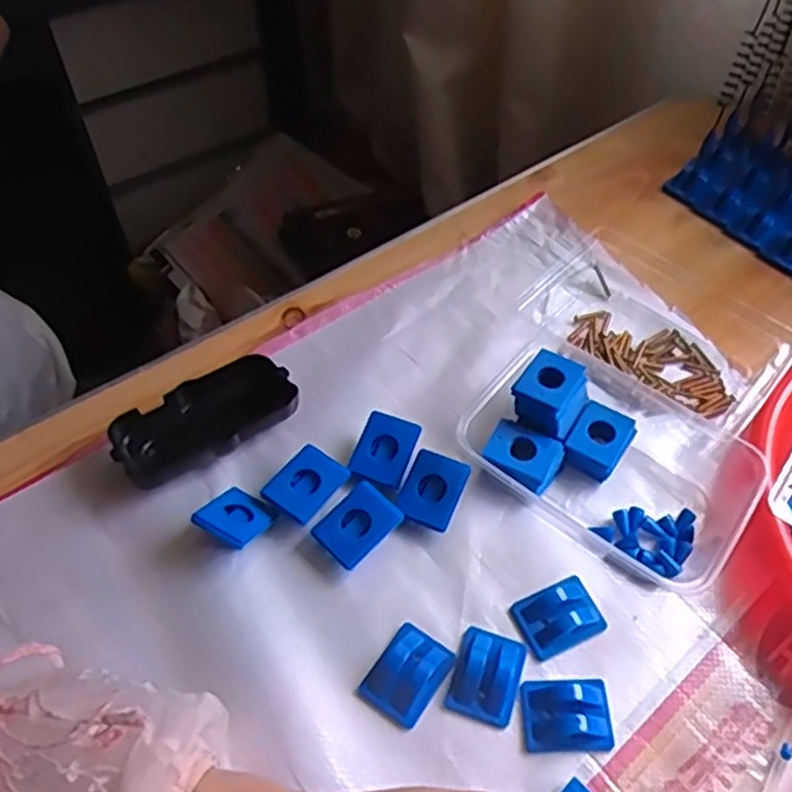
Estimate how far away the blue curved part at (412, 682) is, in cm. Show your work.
Edges: (433, 638), (382, 714)
Real span: about 4.6 cm
Span in pixels = sqrt((433 - 382)^2 + (714 - 638)^2) = 92 px
Focal length: about 730 px
Distance from the camera = focal length * real span / span in pixels = 730 * 4.6 / 92 = 36.5 cm
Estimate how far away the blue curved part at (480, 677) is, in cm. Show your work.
Edges: (499, 635), (474, 720)
Real span: about 4.6 cm
Span in pixels = sqrt((499 - 474)^2 + (720 - 635)^2) = 89 px
Distance from the camera = focal length * real span / span in pixels = 730 * 4.6 / 89 = 37.7 cm
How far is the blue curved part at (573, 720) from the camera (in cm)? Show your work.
Edges: (522, 716), (610, 716)
Real span: about 4.4 cm
Span in pixels = 610 - 522 = 88 px
Distance from the camera = focal length * real span / span in pixels = 730 * 4.4 / 88 = 36.5 cm
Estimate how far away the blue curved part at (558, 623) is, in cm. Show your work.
Edges: (521, 636), (593, 599)
Real span: about 4.4 cm
Span in pixels = sqrt((593 - 521)^2 + (636 - 599)^2) = 81 px
Distance from the camera = focal length * real span / span in pixels = 730 * 4.4 / 81 = 39.7 cm
